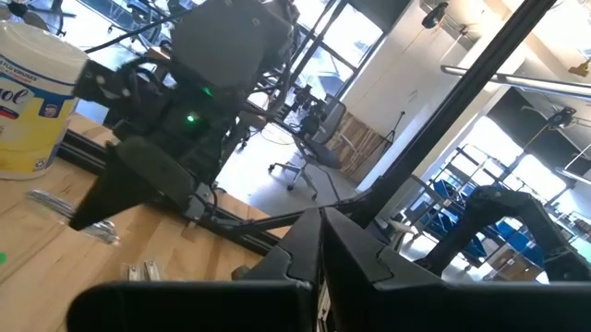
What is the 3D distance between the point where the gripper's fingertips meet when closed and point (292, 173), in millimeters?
3813

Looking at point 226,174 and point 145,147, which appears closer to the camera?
point 145,147

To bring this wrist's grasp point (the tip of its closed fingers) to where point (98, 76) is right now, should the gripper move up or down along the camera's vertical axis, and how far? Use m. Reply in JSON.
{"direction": "up", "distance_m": 0.091}

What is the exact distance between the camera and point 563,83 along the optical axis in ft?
8.69

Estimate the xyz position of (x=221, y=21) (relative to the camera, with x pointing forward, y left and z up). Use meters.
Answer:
(0.216, 0.055, 0.107)

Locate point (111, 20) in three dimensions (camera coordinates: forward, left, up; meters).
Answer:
(3.803, 2.394, 1.909)

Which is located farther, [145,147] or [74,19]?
[74,19]

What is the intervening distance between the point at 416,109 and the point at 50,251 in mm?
4916

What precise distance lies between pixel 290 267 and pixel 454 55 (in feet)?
17.13

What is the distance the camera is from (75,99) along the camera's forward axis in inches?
17.78

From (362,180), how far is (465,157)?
1.63 metres

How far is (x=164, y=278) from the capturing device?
472 mm

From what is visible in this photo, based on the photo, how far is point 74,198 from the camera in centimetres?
49.5

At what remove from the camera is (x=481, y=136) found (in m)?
4.63

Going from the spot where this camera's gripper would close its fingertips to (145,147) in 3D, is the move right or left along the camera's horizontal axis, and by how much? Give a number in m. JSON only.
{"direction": "left", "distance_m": 0.117}

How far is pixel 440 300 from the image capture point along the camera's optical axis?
0.04 meters

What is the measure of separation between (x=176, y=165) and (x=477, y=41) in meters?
5.06

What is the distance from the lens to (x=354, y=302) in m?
0.07

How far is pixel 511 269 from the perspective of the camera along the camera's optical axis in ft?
15.68

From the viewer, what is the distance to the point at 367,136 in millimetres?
4814

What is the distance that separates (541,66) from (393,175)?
3996mm

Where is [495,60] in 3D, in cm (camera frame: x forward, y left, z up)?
(54.5, -36.5, 20.0)

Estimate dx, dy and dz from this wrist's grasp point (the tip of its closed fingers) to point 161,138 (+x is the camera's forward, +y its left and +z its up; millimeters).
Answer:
(147, 127, 45)

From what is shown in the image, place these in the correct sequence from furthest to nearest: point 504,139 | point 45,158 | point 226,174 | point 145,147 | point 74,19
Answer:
1. point 504,139
2. point 74,19
3. point 226,174
4. point 45,158
5. point 145,147

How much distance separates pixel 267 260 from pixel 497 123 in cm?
555.2

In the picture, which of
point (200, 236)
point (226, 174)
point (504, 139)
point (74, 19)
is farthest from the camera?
point (504, 139)
